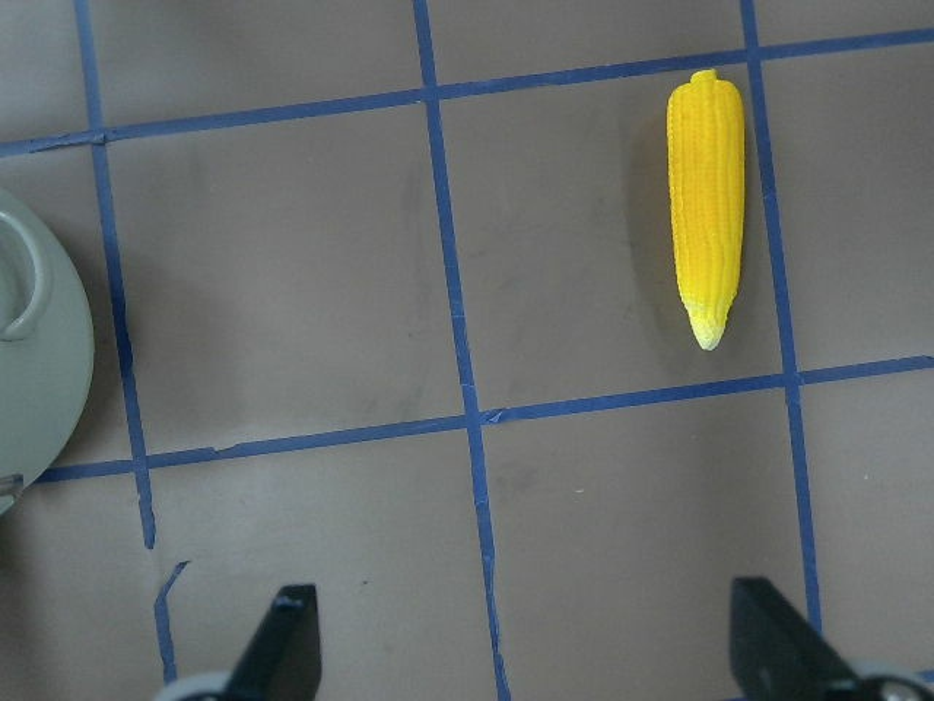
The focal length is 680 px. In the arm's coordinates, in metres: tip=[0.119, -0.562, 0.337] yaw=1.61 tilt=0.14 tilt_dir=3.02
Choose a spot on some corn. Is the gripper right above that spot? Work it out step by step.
Corn: at (705, 105)
Going straight down, the gripper lands at: (481, 446)
Offset right in the picture ~ 0.150 m
Offset up in the picture ~ 0.227 m
Picture right, in the arm's axes = (cos(yaw), sin(yaw)) = (cos(1.61), sin(1.61)) = (-0.039, 0.999)
Picture up, in the arm's axes = (-sin(yaw), cos(yaw)) = (-0.999, -0.039)
Move = offset right * picture right + offset up * picture up = 0.150 * (-0.039, 0.999) + 0.227 * (-0.999, -0.039) = (-0.233, 0.141) m
New position = tip + move = (0.119, -0.562) + (-0.233, 0.141) = (-0.114, -0.421) m
Length of the move = sqrt((-0.233)**2 + 0.141**2) = 0.272 m
Lined up (within 0.02 m)? 0.272 >= 0.02, so no
